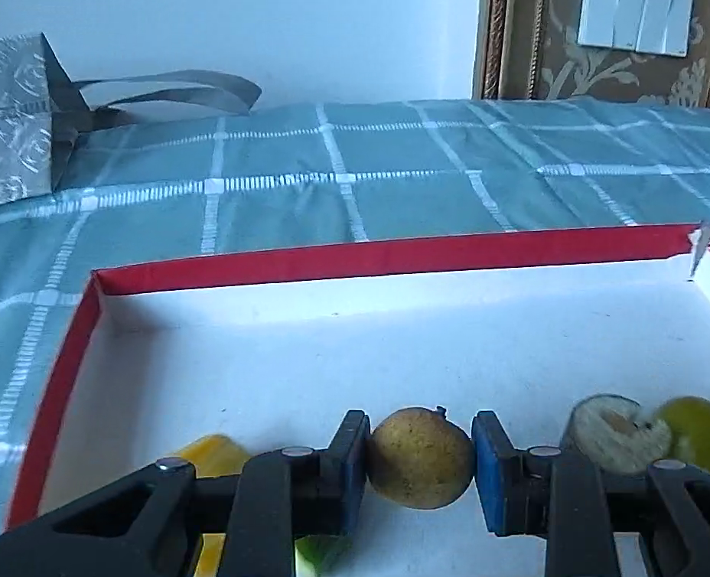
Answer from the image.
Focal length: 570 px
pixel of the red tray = 396,251
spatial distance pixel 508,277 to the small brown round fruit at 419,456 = 159 mm
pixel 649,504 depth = 82 mm
